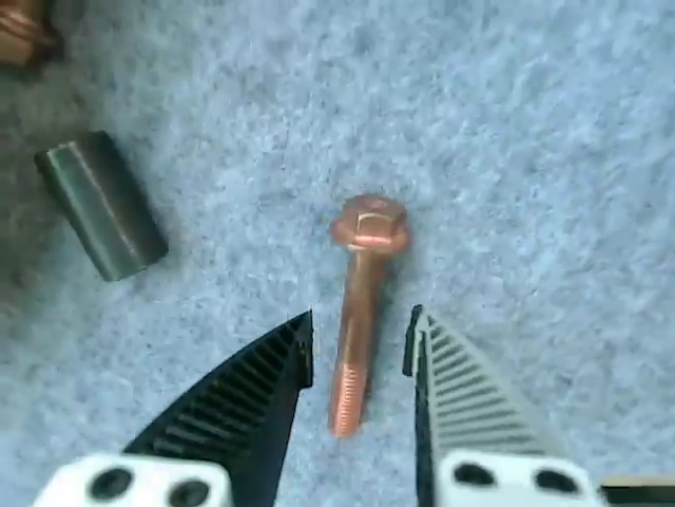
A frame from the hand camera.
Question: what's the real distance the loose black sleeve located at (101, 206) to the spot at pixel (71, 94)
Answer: 2.7 cm.

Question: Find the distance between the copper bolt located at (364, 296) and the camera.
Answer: 12.5 cm.

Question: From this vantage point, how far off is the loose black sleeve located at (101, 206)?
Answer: 11.2 cm.

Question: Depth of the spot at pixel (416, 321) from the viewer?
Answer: 12.1 cm.

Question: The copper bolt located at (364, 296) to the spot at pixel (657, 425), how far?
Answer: 9.8 cm.

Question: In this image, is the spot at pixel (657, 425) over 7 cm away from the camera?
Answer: Yes.

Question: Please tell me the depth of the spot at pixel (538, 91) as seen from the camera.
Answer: 10.9 cm.

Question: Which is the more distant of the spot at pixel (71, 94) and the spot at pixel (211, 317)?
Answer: The spot at pixel (211, 317).

